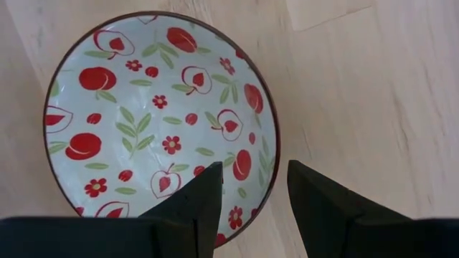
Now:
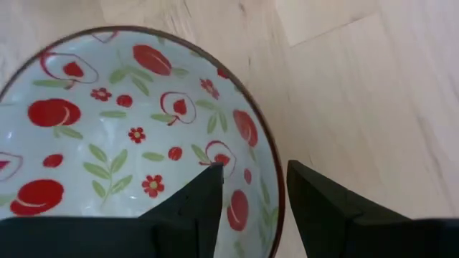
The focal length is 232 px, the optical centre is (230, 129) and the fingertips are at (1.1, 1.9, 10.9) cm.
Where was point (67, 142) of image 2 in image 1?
[104, 104]
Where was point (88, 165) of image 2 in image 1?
[119, 125]
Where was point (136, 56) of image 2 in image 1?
[169, 36]
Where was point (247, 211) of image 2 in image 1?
[250, 165]
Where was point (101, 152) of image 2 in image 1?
[130, 114]
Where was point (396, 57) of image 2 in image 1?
[383, 48]
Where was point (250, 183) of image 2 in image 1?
[253, 144]
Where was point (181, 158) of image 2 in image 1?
[196, 123]
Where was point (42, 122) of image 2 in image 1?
[88, 86]
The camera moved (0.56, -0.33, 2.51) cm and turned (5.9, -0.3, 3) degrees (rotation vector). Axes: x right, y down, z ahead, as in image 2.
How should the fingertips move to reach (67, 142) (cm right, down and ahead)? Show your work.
In image 1: (104, 104)
Lens distortion: small
Corrected for the turn = (104, 104) rotated by (-5.9, 0.3, -3) degrees = (106, 135)
Parallax in x = 106 − 67 = 39 px
Pixels from centre = 106 − 230 = -124 px
Depth = (focal length × move right − pixels from centre × move ahead) / parallax = (232 × 0.56 − (-124) × 2.51) / 39 = (129.92 − (-311.24)) / 39 = 441.16 / 39 = 11.3 cm
Right of the camera = (x − centre x) × depth / focal length = (67 − 230) × 11.3 / 232 = -7.9 cm
Down from the camera = (y − centre y) × depth / focal length = (142 − 129) × 11.3 / 232 = 0.6 cm
From the fingertips = (right, down, depth) − fingertips = (-7.9, 0.6, 11.3) − (1.1, 1.9, 10.9) = (-9.0, -1.3, 0.4) cm
Would closing now pinch that exact spot? no
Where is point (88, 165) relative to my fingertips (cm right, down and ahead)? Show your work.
In image 1: (119, 125)
Lens distortion: small
Corrected for the turn = (119, 125) rotated by (-5.9, 0.3, -3) degrees = (121, 155)
Parallax in x = 121 − 88 = 33 px
Pixels from centre = 121 − 230 = -109 px
Depth = (focal length × move right − pixels from centre × move ahead) / parallax = (232 × 0.56 − (-109) × 2.51) / 33 = (129.92 − (-273.59)) / 33 = 403.51 / 33 = 12.2 cm
Right of the camera = (x − centre x) × depth / focal length = (88 − 230) × 12.2 / 232 = -7.5 cm
Down from the camera = (y − centre y) × depth / focal length = (165 − 129) × 12.2 / 232 = 1.9 cm
From the fingertips = (right, down, depth) − fingertips = (-7.5, 1.9, 12.2) − (1.1, 1.9, 10.9) = (-8.6, 0.0, 1.3) cm
Would closing now pinch that exact spot? no
